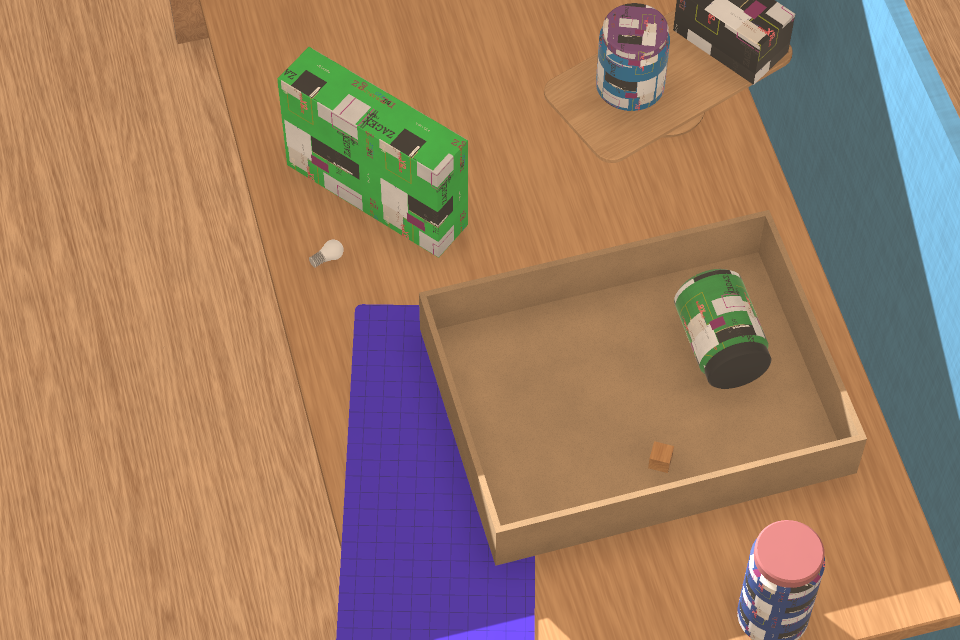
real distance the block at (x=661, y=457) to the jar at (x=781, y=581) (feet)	0.8
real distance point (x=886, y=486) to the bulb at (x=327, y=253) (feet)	2.2
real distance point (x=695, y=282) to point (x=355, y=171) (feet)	1.3
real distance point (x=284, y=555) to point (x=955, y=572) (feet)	3.1
